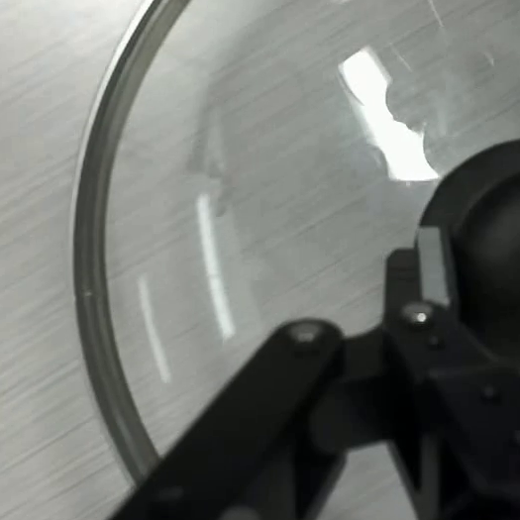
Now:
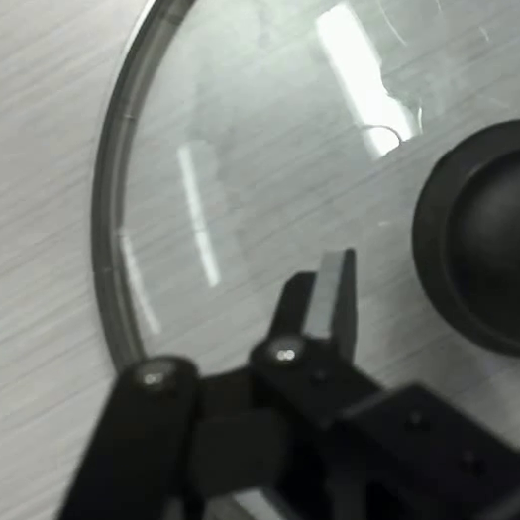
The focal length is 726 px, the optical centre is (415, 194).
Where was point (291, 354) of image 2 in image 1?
on the gripper
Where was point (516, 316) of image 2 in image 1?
moved
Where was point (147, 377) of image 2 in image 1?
on the gripper
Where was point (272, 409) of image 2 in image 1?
on the gripper
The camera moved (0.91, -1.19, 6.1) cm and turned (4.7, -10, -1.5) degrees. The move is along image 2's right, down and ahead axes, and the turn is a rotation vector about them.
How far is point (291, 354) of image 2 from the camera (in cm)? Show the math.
In image 1: it moves with the camera, so can't triangulate
Depth by eye ≈ 11.4 cm
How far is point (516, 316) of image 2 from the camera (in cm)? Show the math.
In image 1: it moved, so can't triangulate
Depth by eye ≈ 17.1 cm
